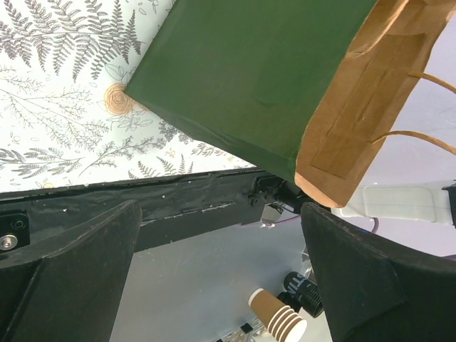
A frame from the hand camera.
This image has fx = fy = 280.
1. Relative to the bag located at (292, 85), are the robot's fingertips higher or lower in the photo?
lower
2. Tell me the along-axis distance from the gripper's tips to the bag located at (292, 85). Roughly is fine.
about 7 centimeters
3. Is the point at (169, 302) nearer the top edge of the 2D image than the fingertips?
no
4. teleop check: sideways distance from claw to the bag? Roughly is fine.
5 centimeters to the right
